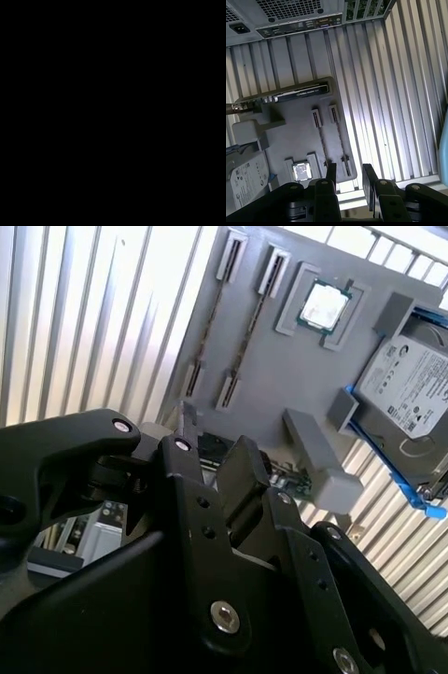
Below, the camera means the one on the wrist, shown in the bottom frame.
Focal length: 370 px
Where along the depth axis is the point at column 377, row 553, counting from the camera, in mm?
508 millimetres

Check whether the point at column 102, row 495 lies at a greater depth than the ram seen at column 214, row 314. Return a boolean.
False

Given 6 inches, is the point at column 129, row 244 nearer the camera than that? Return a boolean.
False

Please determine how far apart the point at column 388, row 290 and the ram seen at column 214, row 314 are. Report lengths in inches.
6 inches

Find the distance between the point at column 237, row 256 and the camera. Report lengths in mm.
288 millimetres

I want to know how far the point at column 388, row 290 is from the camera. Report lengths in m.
0.33 metres

